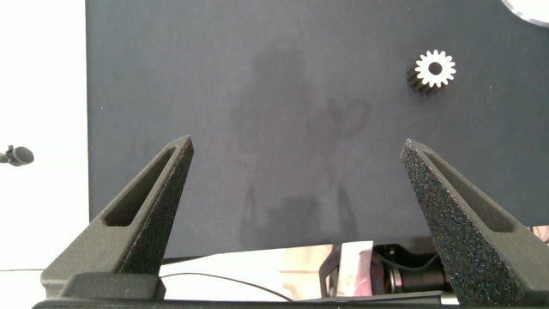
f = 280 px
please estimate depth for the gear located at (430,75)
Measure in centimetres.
30.0 cm.

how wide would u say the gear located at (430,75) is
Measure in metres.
0.040 m.

